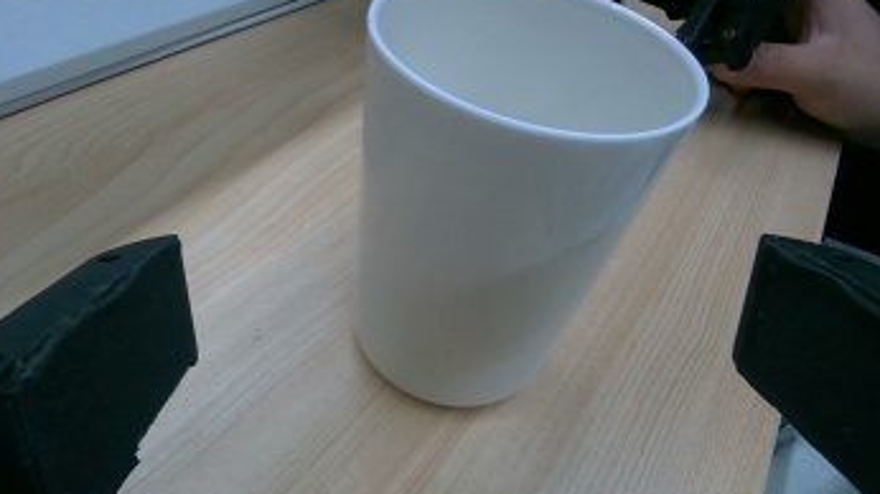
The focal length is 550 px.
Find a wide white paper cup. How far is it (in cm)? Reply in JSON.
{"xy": [535, 95], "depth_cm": 15.5}
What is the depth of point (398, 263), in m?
0.14
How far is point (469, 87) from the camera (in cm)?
15.6
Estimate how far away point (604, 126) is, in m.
0.15
